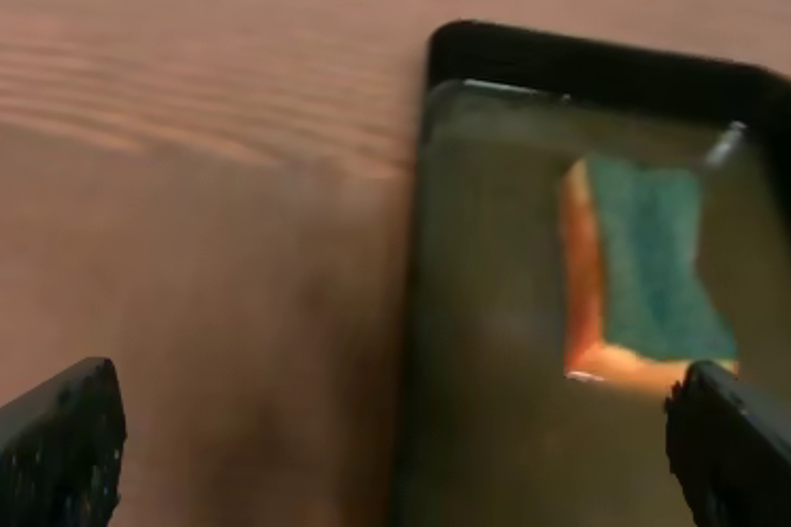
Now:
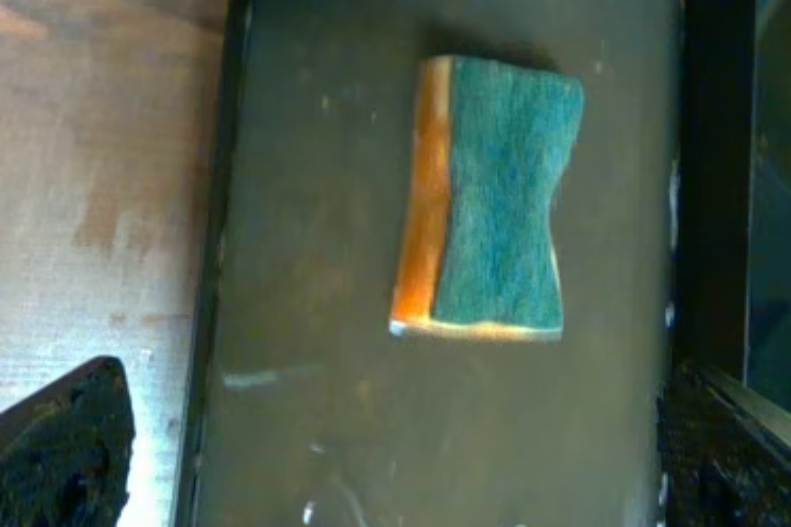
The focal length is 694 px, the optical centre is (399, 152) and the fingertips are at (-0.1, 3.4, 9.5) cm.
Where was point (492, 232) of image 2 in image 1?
[645, 274]
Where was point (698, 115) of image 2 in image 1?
out of view
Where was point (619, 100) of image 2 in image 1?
[740, 224]
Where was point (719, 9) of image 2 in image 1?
out of view
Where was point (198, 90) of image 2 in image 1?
[391, 202]
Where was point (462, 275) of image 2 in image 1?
[625, 301]
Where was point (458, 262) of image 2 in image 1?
[619, 292]
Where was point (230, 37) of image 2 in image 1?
[416, 162]
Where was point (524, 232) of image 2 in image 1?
[673, 275]
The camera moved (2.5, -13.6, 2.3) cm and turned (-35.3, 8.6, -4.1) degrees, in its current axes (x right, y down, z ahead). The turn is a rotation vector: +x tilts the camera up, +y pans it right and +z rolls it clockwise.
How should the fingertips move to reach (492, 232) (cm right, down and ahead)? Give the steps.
Match in image 1: (645, 274)
Lens distortion: small
With the camera's turn undone = (645, 274) rotated by (35.3, -8.6, 4.1) degrees = (551, -157)
Parallax in y = -157 - 232 = -389 px
Pixels from centre = -157 - 152 = -309 px
Depth = (focal length * move down - pixels from centre * move ahead) / parallax = (694 * (-13.6) - (-309) * 2.3) / (-389) = (-9438.4 - (-710.7)) / (-389) = -8727.7 / (-389) = 22.4 cm
Right of the camera = (x - centre x) * depth / focal length = (492 - 399) * 22.4 / 694 = 3.0 cm
Down from the camera = (y - centre y) * depth / focal length = (232 - 152) * 22.4 / 694 = 2.6 cm
Offset = (right, down, depth) - fingertips = (3.0, 2.6, 22.4) - (-0.1, 3.4, 9.5) = (3.1, -0.8, 12.9) cm
Between the fingers? no
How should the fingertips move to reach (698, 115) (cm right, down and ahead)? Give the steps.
Match in image 1: out of view, so can't triangulate
Estimated depth ~ 27.2 cm
Right of the camera = (x - centre x) * depth / focal length = (698 - 399) * 27.2 / 694 = 11.7 cm
Down from the camera = (y - centre y) * depth / focal length = (115 - 152) * 27.2 / 694 = -1.5 cm
Offset = (right, down, depth) - fingertips = (11.7, -1.5, 27.2) - (-0.1, 3.4, 9.5) = (11.8, -4.9, 17.7) cm
Between the fingers? no
